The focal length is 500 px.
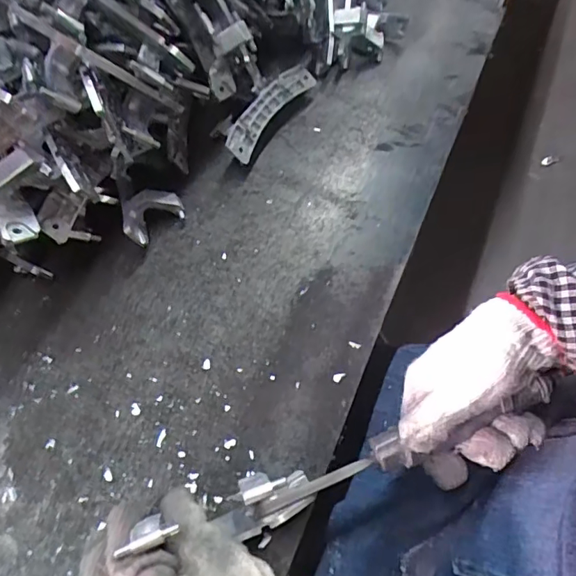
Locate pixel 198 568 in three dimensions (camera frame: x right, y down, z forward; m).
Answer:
(-0.054, 0.170, 0.303)

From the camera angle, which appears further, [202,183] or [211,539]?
[202,183]

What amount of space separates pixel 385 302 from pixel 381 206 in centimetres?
47.6

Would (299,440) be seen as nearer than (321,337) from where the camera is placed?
Yes

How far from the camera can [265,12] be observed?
560 mm

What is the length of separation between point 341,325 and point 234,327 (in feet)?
0.317

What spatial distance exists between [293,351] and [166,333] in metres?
0.113

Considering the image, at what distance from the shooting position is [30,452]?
38.6 centimetres

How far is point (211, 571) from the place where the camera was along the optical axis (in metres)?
0.301

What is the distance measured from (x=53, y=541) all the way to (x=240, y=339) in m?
0.203

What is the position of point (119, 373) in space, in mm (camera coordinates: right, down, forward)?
(-141, 71, 420)

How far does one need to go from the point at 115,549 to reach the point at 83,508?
3.03 inches

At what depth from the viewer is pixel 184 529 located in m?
0.323

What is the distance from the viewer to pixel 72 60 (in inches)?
15.24

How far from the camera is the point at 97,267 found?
1.536 feet

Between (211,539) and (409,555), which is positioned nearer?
(211,539)

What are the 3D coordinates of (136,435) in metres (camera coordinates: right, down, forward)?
(-0.120, 0.117, 0.397)

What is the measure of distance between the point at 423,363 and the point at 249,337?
150 mm

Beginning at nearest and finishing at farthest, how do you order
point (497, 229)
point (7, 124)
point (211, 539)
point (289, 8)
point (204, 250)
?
1. point (211, 539)
2. point (7, 124)
3. point (204, 250)
4. point (289, 8)
5. point (497, 229)

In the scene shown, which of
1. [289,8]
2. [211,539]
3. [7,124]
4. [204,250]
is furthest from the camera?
[289,8]

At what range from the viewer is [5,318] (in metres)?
0.446

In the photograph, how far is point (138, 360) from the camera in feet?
1.397

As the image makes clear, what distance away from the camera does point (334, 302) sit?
45.9cm
